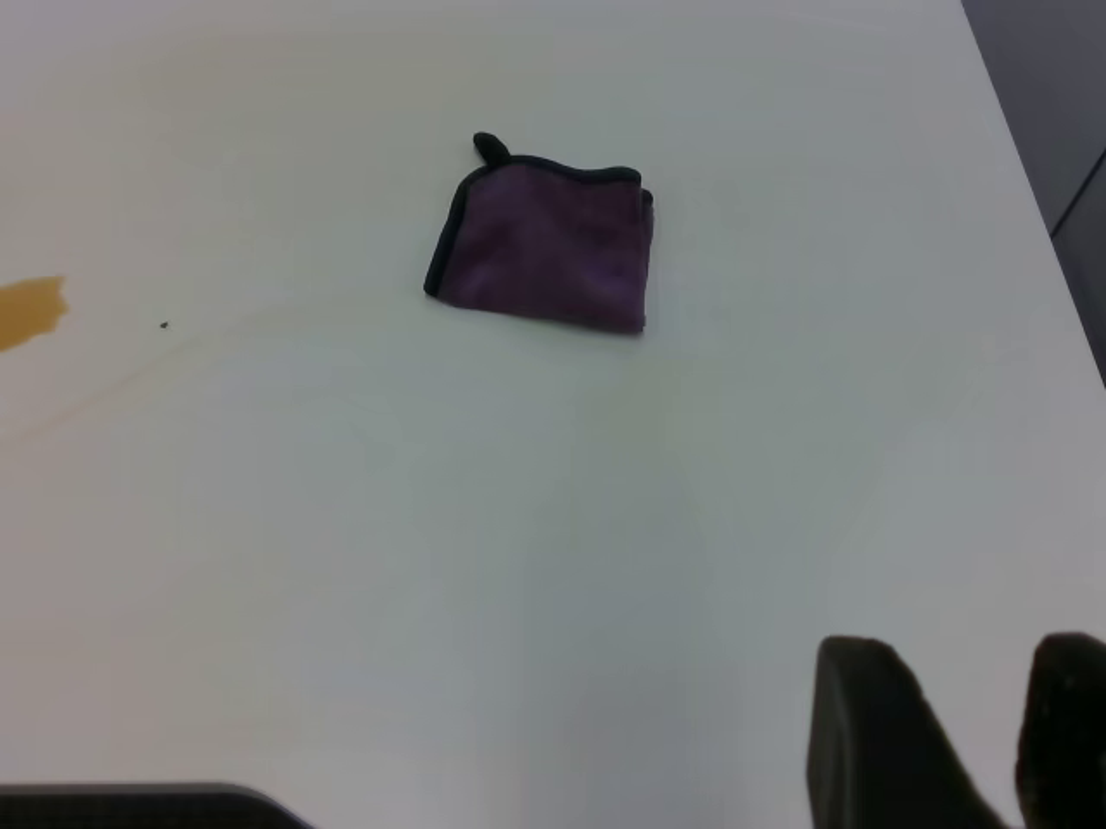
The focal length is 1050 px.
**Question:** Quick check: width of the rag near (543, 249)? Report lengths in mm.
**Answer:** 119 millimetres

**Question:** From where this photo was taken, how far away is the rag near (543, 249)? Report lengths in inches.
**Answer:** 23.3 inches

